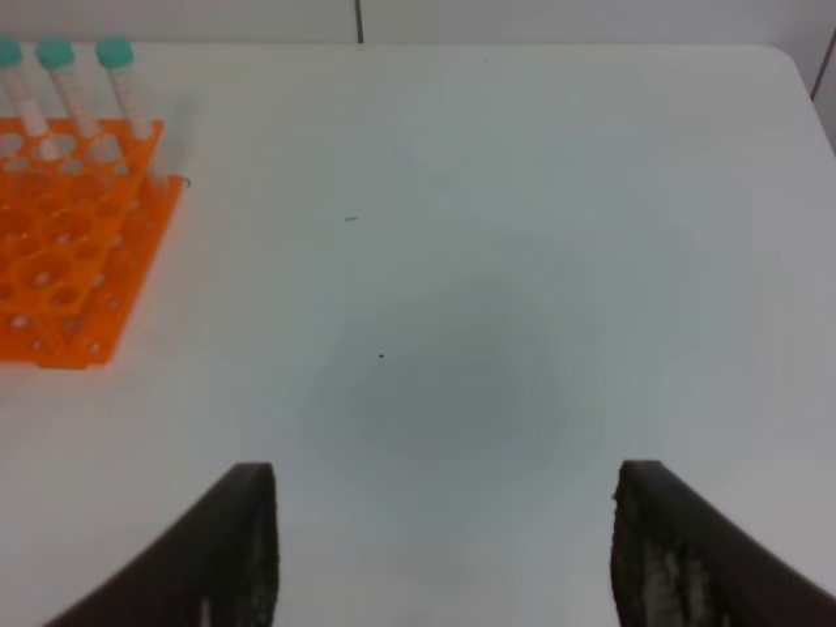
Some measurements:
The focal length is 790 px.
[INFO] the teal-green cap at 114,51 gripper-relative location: Left: 0.171 m; up: 0.034 m; forward: 0.404 m
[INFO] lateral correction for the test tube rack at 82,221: Left: 0.185 m
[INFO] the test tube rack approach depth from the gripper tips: 0.351 m
